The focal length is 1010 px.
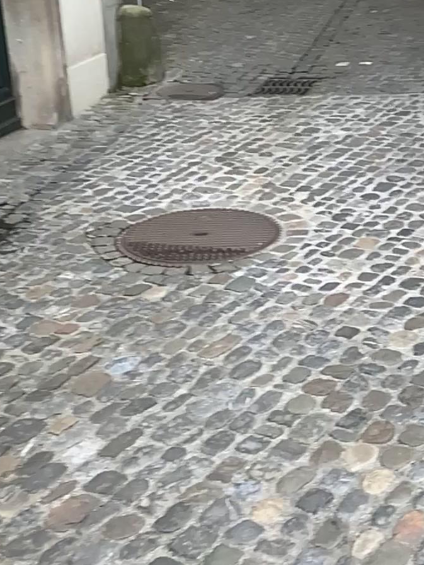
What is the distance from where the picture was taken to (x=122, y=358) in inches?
130

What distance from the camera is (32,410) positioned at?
9.94ft

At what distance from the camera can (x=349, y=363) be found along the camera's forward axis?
10.3 feet

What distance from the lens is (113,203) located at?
15.8 feet

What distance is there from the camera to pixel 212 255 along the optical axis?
4.12m

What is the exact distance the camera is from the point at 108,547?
238 centimetres

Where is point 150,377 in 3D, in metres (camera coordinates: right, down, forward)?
(-0.19, 0.30, 3.17)

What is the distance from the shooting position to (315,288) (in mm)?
3724

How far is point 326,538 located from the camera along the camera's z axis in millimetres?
2347

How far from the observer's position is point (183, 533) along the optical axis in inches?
94.7
